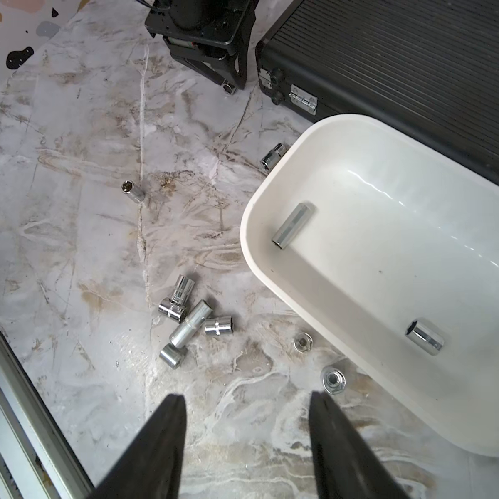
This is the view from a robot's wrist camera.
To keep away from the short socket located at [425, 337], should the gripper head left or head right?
Left.
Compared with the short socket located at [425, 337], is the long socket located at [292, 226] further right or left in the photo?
Left.
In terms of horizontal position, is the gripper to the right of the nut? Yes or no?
No.
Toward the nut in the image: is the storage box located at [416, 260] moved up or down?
Down.
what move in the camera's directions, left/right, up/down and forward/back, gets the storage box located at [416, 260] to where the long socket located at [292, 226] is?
0.114 m left, then 0.032 m up, then 0.023 m forward.
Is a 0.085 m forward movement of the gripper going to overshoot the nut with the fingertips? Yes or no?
No.
